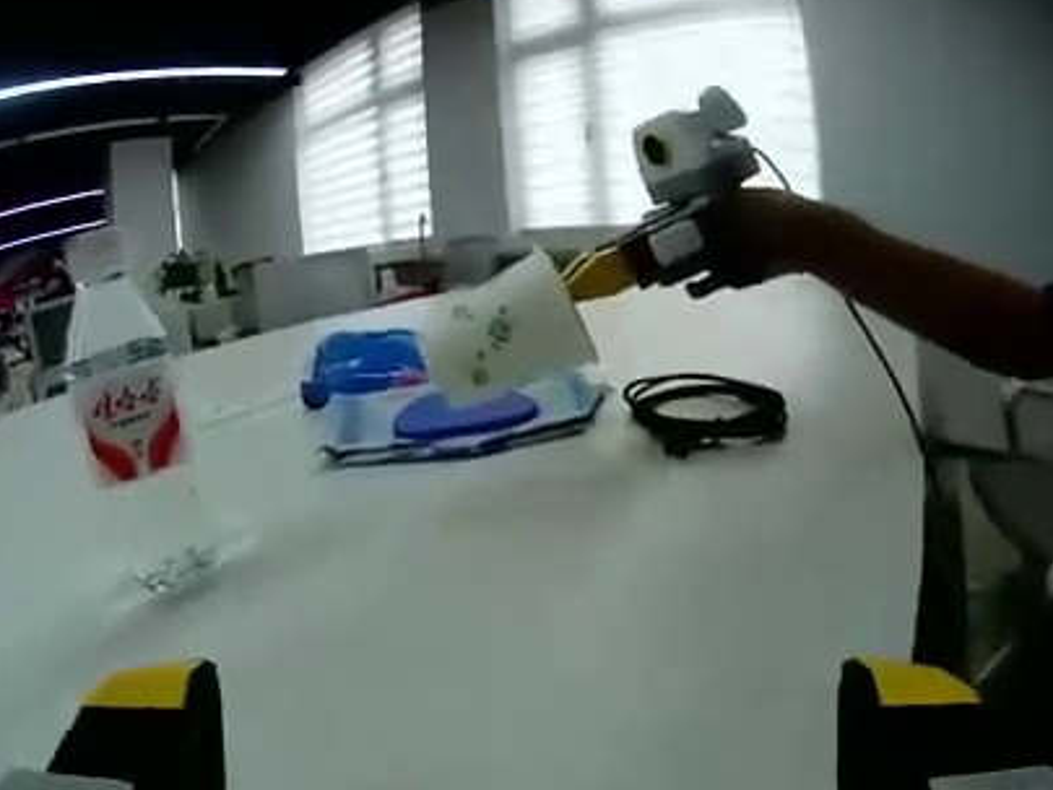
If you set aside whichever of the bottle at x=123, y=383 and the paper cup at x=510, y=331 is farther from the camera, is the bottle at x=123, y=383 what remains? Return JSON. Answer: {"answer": "yes"}
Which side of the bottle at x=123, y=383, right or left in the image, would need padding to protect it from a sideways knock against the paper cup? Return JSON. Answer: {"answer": "right"}
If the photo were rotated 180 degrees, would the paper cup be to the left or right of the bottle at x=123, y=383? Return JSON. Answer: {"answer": "left"}
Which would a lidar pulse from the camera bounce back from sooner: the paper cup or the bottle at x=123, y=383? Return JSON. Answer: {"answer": "the bottle"}
